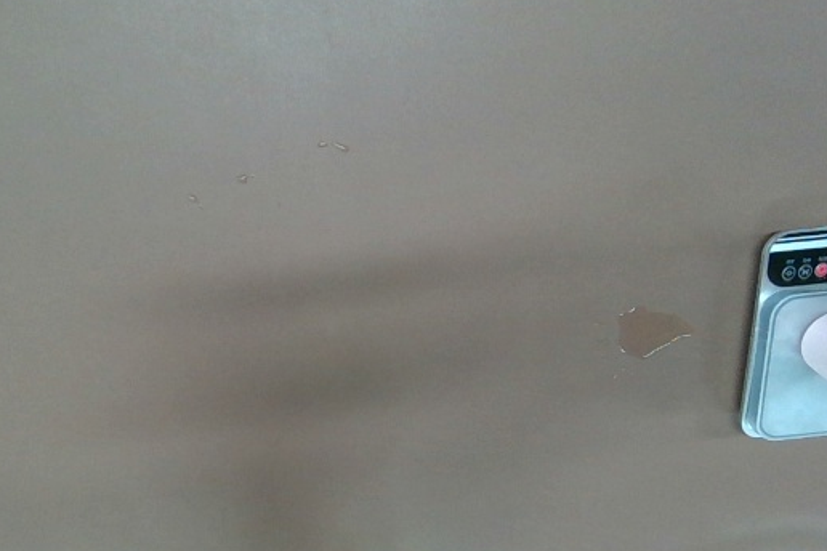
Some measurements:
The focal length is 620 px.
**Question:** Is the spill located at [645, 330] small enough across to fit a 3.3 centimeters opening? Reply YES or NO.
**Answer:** NO

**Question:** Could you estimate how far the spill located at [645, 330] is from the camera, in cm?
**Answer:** 58.0 centimeters

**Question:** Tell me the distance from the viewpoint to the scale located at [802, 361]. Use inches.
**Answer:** 22.1 inches

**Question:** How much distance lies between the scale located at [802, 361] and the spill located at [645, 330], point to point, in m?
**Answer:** 0.140 meters

